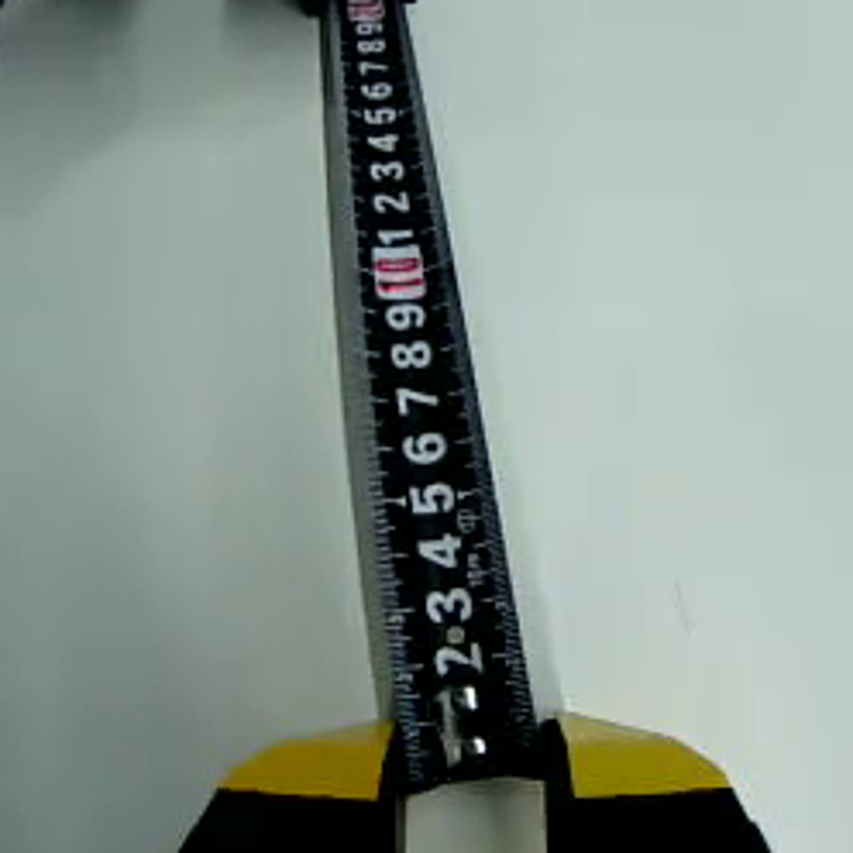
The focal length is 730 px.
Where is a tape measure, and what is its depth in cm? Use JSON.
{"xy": [435, 552], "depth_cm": 12.8}
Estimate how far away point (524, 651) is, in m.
0.131
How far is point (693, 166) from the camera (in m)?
0.178
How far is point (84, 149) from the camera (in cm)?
19.2
